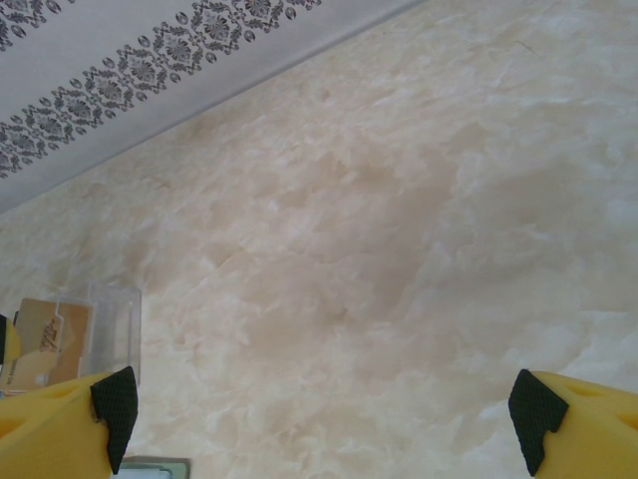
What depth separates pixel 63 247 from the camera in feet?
1.71

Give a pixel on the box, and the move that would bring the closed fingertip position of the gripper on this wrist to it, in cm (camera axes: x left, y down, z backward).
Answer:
(112,322), offset (21.4, 4.6, -30.8)

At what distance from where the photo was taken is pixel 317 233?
0.34 m

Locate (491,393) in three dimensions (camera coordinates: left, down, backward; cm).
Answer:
(-10.0, 8.7, -22.6)

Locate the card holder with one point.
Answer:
[150, 466]

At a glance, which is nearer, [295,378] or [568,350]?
[568,350]

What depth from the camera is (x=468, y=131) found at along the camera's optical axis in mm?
327

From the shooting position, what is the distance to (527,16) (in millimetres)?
361

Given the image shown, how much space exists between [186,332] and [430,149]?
26.8cm

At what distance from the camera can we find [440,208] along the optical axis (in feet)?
0.99

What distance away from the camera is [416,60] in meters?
0.40

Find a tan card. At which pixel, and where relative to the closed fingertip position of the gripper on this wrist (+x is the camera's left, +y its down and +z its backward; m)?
(41, 341), offset (0.245, 0.051, -0.248)

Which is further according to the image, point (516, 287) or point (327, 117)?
point (327, 117)

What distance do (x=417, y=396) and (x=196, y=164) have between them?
0.37m

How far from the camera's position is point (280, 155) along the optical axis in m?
0.42

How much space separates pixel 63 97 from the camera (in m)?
0.54

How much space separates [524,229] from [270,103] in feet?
1.08

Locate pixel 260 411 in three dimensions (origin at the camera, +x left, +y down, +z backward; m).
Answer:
(0.042, 0.122, -0.283)

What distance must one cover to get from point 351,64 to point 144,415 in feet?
1.34

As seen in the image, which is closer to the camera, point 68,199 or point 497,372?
point 497,372
